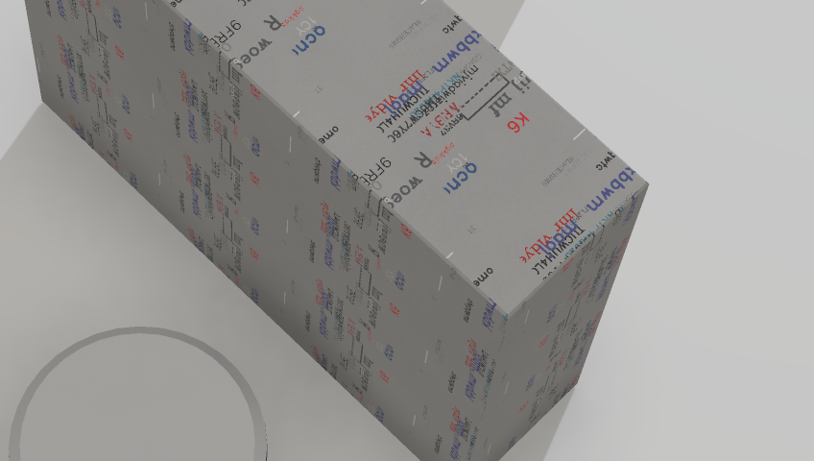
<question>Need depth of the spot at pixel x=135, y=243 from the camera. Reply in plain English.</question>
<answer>Roughly 89 centimetres.</answer>
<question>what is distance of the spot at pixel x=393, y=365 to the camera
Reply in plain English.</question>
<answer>It's about 81 centimetres away.</answer>
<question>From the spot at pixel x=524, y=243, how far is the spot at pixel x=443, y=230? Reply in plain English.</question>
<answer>Straight line: 2 centimetres.</answer>
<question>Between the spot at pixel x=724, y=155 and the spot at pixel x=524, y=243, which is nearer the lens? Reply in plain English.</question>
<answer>Should be the spot at pixel x=524, y=243.</answer>
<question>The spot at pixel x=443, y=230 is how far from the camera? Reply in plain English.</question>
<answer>Around 71 centimetres.</answer>
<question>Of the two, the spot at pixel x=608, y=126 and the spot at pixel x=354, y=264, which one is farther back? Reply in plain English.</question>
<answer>The spot at pixel x=608, y=126, I'd say.</answer>
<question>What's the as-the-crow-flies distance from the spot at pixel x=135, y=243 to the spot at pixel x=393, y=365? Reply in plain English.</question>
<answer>The distance is about 13 centimetres.</answer>
